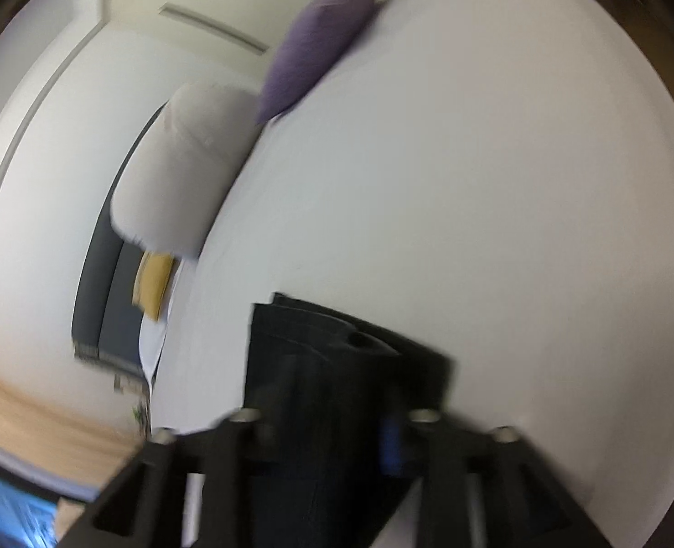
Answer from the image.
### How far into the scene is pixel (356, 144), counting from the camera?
25.8 centimeters

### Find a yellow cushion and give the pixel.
(152, 284)

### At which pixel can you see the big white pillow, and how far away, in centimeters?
(178, 174), 71.9 centimeters

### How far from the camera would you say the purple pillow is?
42.8 centimeters

